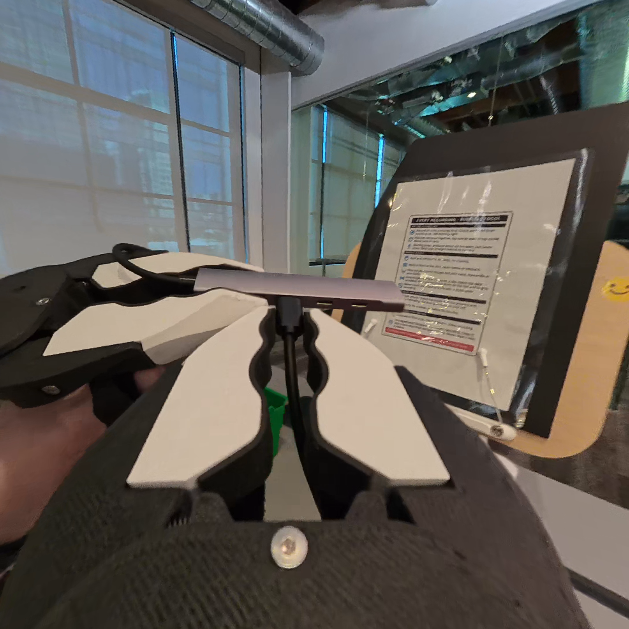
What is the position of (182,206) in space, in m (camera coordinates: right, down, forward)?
(-1.292, -1.030, 2.979)

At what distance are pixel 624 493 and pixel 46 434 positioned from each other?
212.4 cm

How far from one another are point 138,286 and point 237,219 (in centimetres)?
358.5

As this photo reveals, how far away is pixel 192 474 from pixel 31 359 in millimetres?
104

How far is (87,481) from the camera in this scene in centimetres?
5.9

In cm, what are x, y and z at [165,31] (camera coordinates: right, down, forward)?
(-127.5, -237.3, 267.0)

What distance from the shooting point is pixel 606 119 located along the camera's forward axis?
0.427 m

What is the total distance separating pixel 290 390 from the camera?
13.4 centimetres

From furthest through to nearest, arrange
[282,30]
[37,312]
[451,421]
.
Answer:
[282,30]
[37,312]
[451,421]

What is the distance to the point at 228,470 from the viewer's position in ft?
0.210

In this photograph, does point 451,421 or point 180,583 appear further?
point 451,421

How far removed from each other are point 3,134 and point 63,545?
3.030m

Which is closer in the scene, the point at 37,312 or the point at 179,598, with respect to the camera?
the point at 179,598

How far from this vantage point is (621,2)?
2673 millimetres

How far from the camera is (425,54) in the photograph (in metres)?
2.512

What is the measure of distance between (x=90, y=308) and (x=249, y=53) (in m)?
4.084

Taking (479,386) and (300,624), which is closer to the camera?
(300,624)

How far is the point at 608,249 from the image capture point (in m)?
0.347

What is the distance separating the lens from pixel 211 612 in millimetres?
40

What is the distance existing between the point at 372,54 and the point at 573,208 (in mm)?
3147

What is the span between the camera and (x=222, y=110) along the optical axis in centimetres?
317.6

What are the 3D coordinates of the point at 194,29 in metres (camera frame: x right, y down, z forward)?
(-1.066, -2.469, 2.783)

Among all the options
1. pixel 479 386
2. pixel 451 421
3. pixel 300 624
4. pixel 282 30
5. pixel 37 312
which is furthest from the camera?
pixel 282 30
